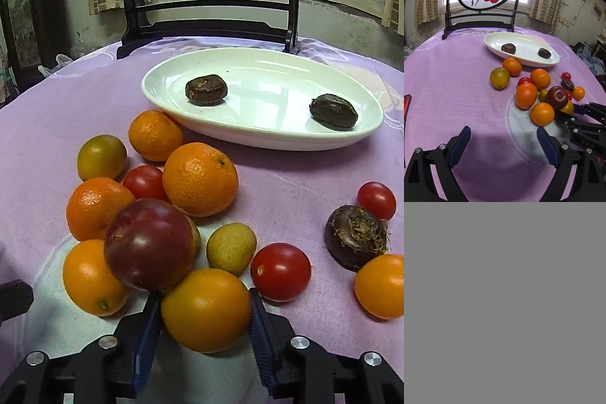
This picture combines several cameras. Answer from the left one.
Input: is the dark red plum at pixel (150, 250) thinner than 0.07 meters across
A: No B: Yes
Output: B
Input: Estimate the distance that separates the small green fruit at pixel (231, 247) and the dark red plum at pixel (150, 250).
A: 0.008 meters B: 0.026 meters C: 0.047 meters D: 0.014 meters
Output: C
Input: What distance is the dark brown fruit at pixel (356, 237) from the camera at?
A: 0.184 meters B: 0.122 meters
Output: B
